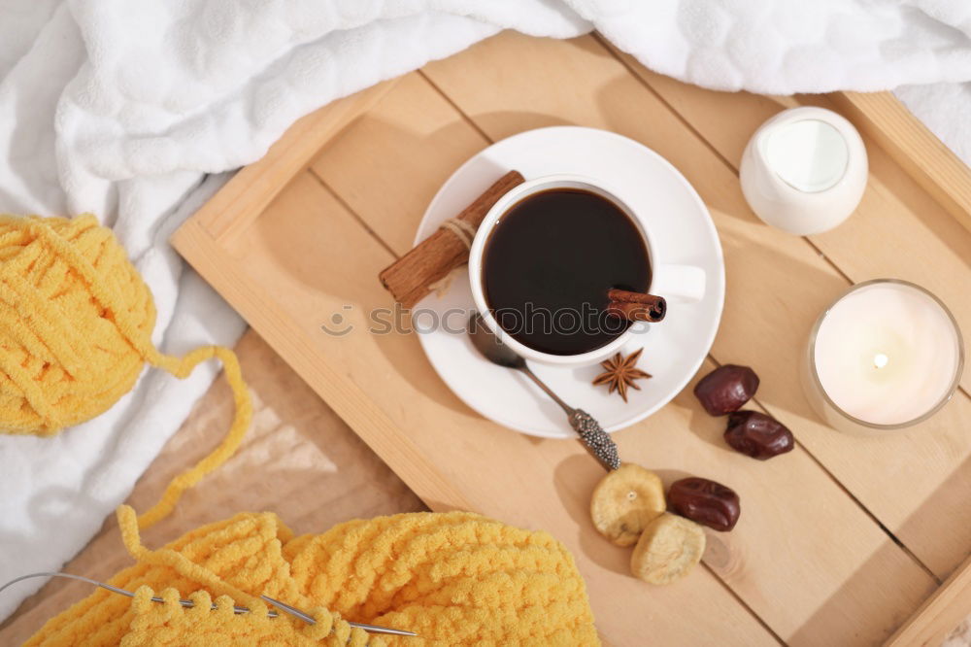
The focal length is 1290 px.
[INFO] longest side of the metal spoon: 98 millimeters
[INFO] the white saucer depth estimate: 618 millimeters
[INFO] Euclidean the glass candle holder located at (883, 358)–the metal spoon located at (575, 416): 151 millimeters
[INFO] the white ceramic cup aperture needed: 83 millimeters
[INFO] width of the glass candle holder in scene: 71 millimeters
[INFO] the white saucer physical width: 151 millimeters
